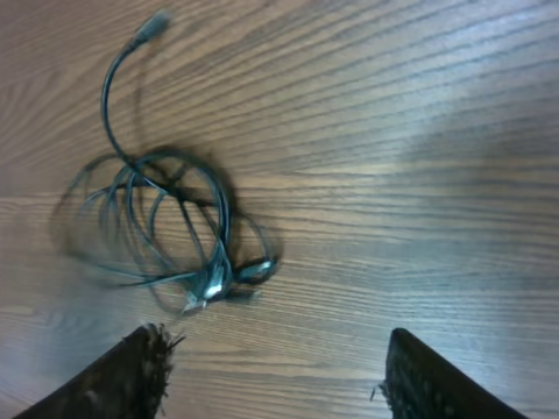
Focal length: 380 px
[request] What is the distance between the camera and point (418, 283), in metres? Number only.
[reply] 0.257
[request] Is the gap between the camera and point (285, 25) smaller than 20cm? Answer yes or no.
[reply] no
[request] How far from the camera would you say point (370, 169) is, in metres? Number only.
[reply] 0.251
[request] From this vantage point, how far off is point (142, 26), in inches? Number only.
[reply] 12.0
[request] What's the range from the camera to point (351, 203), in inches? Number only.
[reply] 10.4
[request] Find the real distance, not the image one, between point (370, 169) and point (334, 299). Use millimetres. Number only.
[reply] 106
